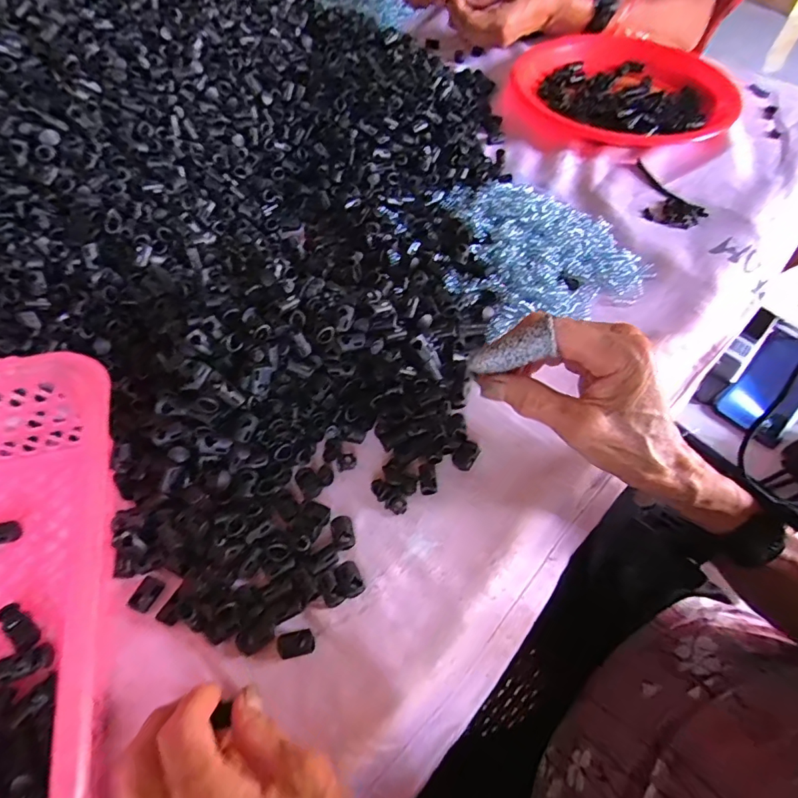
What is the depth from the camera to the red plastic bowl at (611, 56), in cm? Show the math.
Edges: (499, 94), (741, 94)
Physical size across the view ≈ 29.6 cm
Size in pixels = 741 - 499 = 242 px
Focal length ≈ 460 px
Depth = focal length · physical size / size in pixels = 460 · 29.6 / 242 = 56.3 cm
